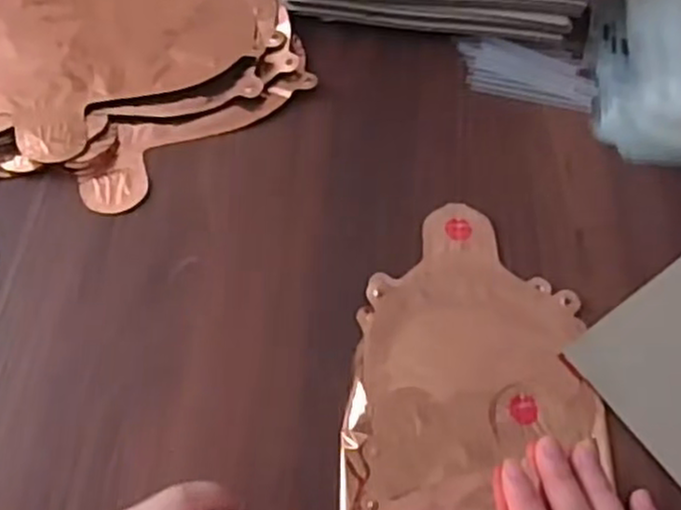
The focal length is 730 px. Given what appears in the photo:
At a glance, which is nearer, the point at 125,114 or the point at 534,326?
the point at 534,326

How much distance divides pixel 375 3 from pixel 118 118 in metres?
0.19

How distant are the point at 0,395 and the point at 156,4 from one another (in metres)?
0.28

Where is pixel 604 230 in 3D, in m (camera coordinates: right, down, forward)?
(0.157, -0.015, 0.439)

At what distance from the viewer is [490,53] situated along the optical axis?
49.5 centimetres

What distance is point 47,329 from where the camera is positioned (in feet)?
1.23

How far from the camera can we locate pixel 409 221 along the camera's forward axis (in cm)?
42.8

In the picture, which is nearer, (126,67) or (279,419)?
(279,419)

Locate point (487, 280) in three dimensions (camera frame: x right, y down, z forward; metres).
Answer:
(0.083, 0.014, 0.413)

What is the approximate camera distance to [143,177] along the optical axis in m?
0.43

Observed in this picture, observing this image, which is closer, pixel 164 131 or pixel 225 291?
pixel 225 291

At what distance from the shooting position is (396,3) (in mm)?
484

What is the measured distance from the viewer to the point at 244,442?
0.36 m

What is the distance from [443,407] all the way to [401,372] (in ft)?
0.09

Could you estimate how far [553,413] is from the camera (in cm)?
37.7

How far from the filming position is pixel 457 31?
0.50 m

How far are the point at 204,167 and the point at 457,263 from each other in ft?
0.53

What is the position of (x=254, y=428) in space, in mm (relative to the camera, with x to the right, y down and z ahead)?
(-43, 86, 361)

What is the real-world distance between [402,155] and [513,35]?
0.416 ft

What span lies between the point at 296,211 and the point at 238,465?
149mm

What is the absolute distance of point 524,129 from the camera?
471mm

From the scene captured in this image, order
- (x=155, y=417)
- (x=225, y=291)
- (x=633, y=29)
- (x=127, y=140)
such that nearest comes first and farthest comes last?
(x=155, y=417)
(x=225, y=291)
(x=127, y=140)
(x=633, y=29)

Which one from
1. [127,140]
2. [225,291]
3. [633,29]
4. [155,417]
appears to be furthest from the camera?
[633,29]
